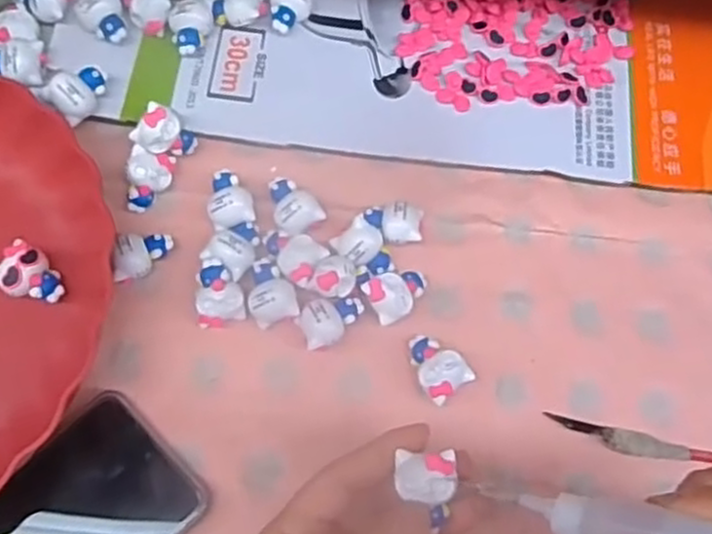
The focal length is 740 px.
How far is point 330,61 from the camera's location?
17.12 inches

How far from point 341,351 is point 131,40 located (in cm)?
21.5

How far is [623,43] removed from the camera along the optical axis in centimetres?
44.9

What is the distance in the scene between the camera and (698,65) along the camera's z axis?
45.0 cm

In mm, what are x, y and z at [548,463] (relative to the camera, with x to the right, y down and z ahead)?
(96, 97, 374)

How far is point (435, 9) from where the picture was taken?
0.448 meters

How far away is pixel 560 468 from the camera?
14.71 inches

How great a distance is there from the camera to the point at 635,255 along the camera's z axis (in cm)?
42.1

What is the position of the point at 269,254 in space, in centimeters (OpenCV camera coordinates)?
(-4.7, -0.7, 39.4)

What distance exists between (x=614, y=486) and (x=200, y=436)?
0.209 metres

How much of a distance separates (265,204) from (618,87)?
0.724 feet

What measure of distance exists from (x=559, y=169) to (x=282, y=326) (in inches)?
7.08

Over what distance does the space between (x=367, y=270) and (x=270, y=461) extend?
110 mm

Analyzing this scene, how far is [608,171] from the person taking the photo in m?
0.422

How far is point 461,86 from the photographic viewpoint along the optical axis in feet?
1.412

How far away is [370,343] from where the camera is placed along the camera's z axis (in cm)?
39.2

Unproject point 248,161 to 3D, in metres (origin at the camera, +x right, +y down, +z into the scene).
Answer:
(-0.062, -0.062, 0.426)
